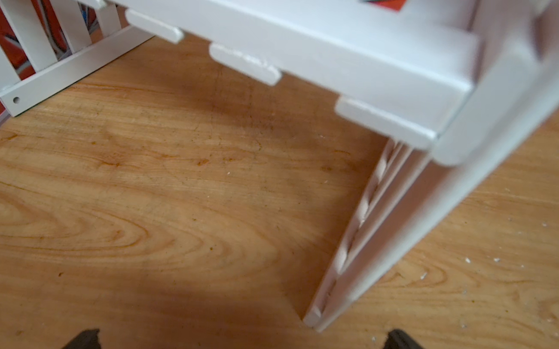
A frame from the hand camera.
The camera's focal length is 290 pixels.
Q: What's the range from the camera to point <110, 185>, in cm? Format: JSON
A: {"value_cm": 19.6}
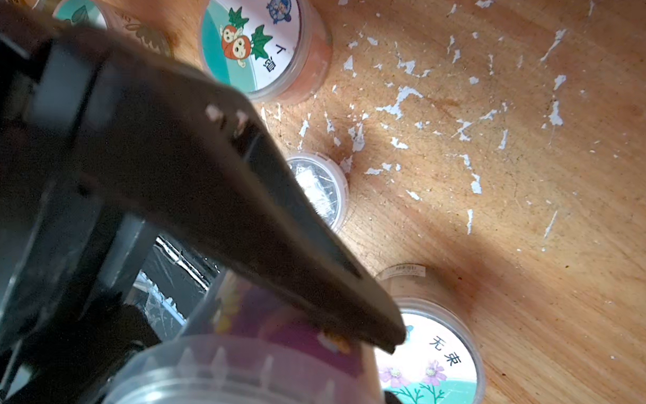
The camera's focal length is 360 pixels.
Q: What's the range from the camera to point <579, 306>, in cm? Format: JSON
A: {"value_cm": 31.1}
